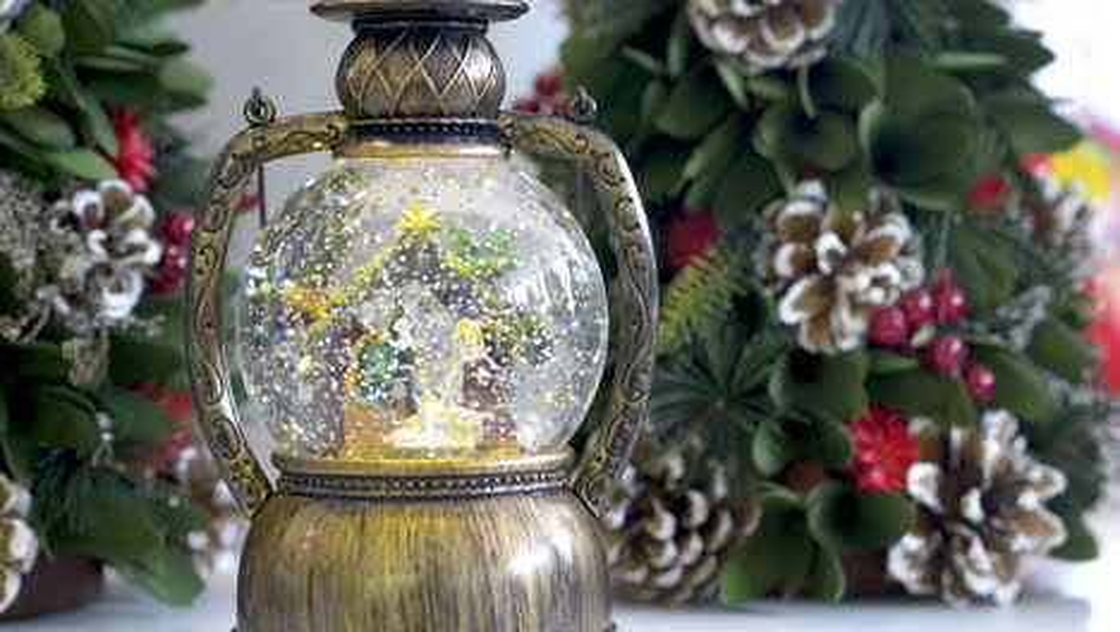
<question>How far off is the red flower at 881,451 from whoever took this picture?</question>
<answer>31.7 in</answer>
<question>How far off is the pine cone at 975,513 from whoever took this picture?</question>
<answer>31.7 in</answer>
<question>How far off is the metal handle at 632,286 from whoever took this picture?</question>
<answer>26.2 in</answer>
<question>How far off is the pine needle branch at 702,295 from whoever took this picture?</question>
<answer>31.3 in</answer>
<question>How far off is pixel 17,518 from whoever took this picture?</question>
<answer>30.6 in</answer>
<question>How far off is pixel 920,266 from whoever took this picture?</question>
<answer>31.8 in</answer>
